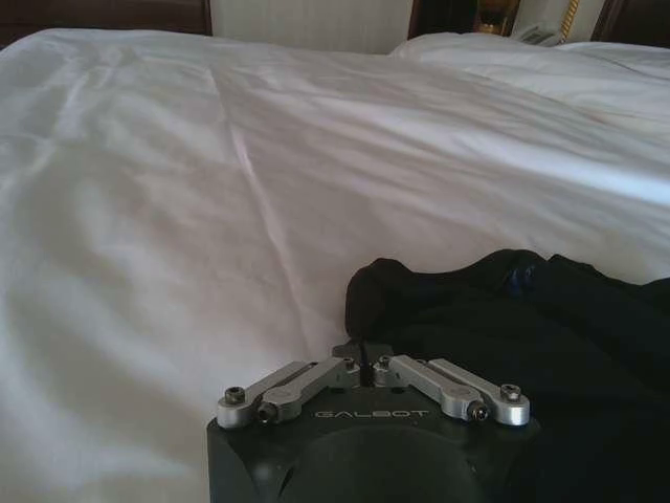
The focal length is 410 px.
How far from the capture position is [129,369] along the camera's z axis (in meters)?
0.206

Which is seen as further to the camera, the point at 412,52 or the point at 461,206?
the point at 412,52

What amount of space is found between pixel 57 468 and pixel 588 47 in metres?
1.822

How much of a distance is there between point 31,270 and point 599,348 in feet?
1.120

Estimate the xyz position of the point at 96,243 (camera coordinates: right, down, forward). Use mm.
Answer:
(-167, -10, 287)

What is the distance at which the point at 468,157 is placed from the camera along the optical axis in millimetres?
518

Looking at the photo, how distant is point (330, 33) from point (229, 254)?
10.716 feet

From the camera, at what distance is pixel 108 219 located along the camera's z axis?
31.5cm

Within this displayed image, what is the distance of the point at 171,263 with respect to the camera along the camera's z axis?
0.275 meters

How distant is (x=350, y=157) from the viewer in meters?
0.478

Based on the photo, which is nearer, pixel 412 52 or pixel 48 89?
pixel 48 89

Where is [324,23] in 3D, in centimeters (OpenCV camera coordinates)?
(-8.8, -173.1, 303.4)

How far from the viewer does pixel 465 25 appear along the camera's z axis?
3.026 metres

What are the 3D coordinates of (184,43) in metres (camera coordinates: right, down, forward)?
(-0.371, -0.526, 1.007)

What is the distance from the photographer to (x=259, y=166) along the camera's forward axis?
0.424 metres

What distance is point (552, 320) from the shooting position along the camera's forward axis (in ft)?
0.829

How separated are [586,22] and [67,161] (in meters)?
2.226

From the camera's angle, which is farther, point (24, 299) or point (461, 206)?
point (461, 206)

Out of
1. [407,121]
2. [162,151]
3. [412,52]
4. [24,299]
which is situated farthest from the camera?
[412,52]

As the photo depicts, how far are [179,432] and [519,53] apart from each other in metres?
1.138

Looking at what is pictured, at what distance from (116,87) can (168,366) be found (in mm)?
584

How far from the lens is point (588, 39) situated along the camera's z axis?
6.043ft

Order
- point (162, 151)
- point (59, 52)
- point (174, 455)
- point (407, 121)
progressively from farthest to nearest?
point (59, 52), point (407, 121), point (162, 151), point (174, 455)
